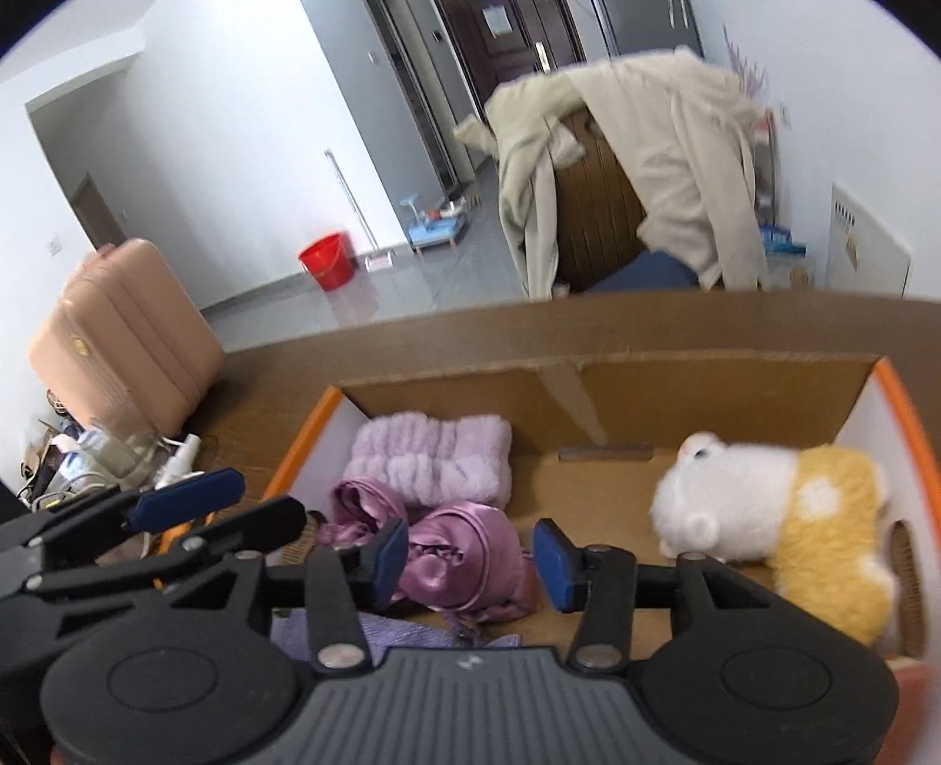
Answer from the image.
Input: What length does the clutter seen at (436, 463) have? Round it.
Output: 9 centimeters
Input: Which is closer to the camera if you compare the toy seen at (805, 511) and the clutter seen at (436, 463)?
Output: the toy
